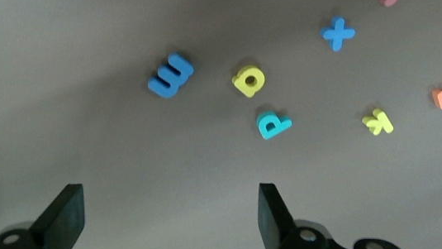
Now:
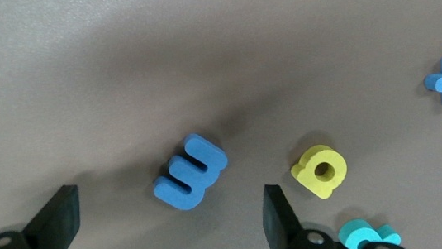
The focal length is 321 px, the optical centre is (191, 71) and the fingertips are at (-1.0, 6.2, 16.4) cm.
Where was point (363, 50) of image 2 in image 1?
[283, 7]
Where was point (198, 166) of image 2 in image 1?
[175, 72]
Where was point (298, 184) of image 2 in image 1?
[235, 88]
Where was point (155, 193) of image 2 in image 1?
[148, 87]
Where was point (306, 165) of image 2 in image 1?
[240, 76]
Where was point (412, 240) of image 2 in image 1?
[301, 125]
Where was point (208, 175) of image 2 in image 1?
[181, 78]
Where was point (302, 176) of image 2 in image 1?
[237, 83]
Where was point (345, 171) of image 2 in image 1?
[263, 82]
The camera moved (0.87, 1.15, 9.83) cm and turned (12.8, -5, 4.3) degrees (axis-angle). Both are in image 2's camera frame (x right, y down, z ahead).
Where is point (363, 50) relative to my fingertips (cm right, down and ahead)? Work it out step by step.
Match in image 1: (283, 7)
Lens distortion: small
Without the rotation = (283, 7) rotated by (-12.8, 5, -4.3) degrees = (309, 71)
Parallax in x = 309 - 363 = -54 px
Pixels from centre = 309 - 191 = 118 px
Depth = (focal length · move right - pixels from centre · move ahead) / parallax = (321 · 0.87 - 118 · 9.83) / (-54) = (279.27 - 1159.94) / (-54) = -880.67 / (-54) = 16.3 cm
Right of the camera = (x - centre x) · depth / focal length = (363 - 191) · 16.3 / 321 = 8.7 cm
Down from the camera = (y - centre y) · depth / focal length = (50 - 71) · 16.3 / 321 = -1.1 cm
From the fingertips = (right, down, depth) - fingertips = (8.7, -1.1, 16.3) - (-1.0, 6.2, 16.4) = (9.7, -7.3, -0.1) cm
Would the fingertips close on that exact spot? no
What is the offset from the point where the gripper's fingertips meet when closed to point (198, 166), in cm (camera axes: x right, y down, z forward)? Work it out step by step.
Match in image 1: (175, 72)
Lens distortion: small
Without the rotation = (175, 72) rotated by (-12.8, 5, -4.3) degrees = (206, 145)
Parallax in y = 145 - 166 = -21 px
Pixels from centre = 145 - 71 = 74 px
Depth = (focal length · move down - pixels from centre · move ahead) / parallax = (321 · 1.15 - 74 · 9.83) / (-21) = (369.15 - 727.42) / (-21) = -358.27 / (-21) = 17.1 cm
Right of the camera = (x - centre x) · depth / focal length = (198 - 191) · 17.1 / 321 = 0.4 cm
Down from the camera = (y - centre y) · depth / focal length = (166 - 71) · 17.1 / 321 = 5.1 cm
From the fingertips = (right, down, depth) - fingertips = (0.4, 5.1, 17.1) - (-1.0, 6.2, 16.4) = (1.4, -1.1, 0.7) cm
Would the fingertips close on that exact spot? maybe
